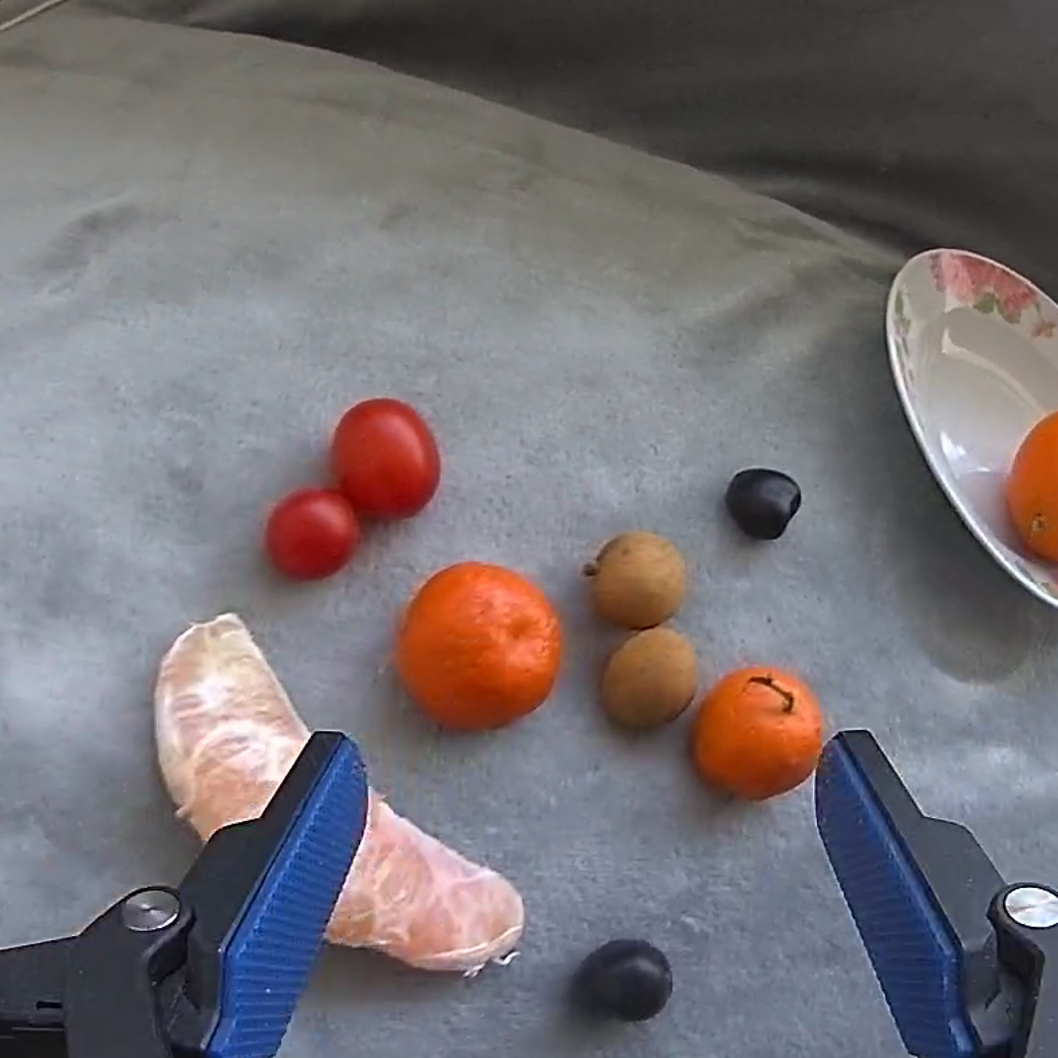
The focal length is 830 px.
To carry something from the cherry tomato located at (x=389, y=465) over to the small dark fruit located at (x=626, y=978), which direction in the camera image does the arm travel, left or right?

right

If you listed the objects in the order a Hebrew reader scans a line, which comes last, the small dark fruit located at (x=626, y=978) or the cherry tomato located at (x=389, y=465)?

the cherry tomato

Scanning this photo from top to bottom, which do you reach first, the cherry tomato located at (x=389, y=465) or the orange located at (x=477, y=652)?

the cherry tomato

